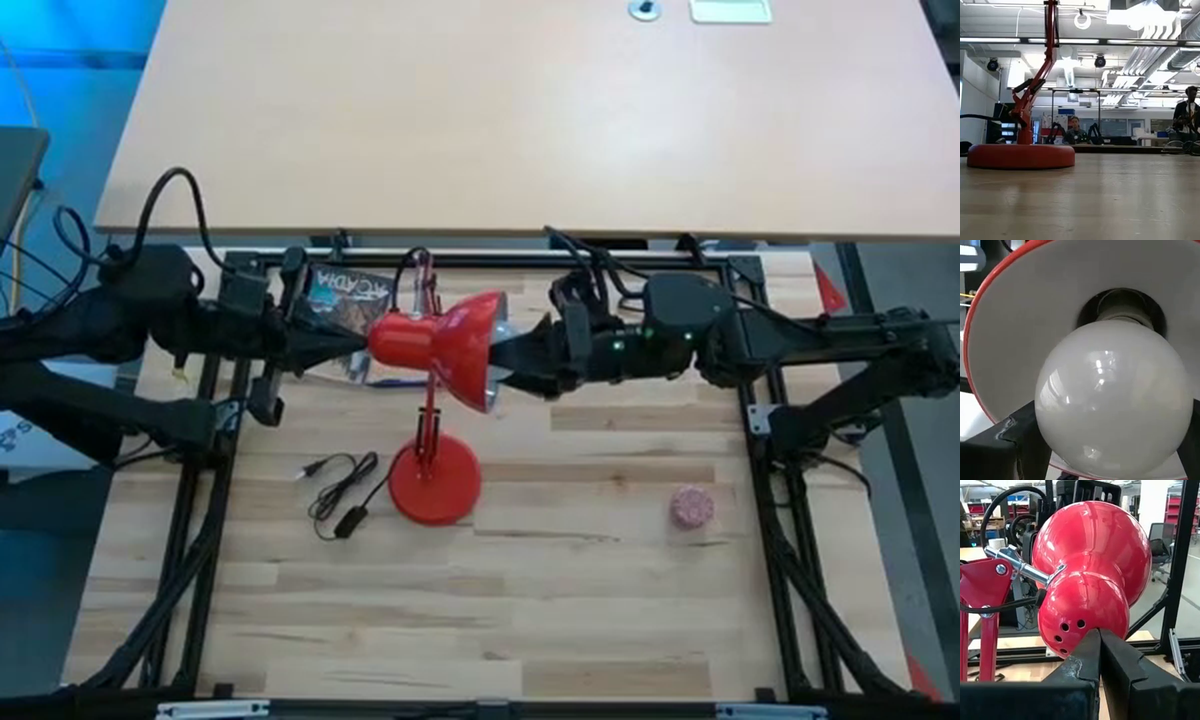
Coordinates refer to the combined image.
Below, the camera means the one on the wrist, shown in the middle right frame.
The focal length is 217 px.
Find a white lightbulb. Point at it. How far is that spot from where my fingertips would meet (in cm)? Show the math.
Where the fingertips would meet: pixel (1113, 398), depth ≈ 10.9 cm
White lightbulb: pixel (1114, 397), depth ≈ 6.4 cm
Forward = object depth − fingertip depth = 6.4 − 10.9 = -4.5 cm
Right of the fingertips ≈ -0.4 cm
Down from the fingertips ≈ -0.8 cm
Straight-line distance = √(forward² + right² + down²) = √((-4.5)² + (-0.4)² + (-0.8)²) = 4.6 cm
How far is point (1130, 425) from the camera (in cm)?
6.4
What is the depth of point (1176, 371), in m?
0.070
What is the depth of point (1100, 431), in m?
0.064
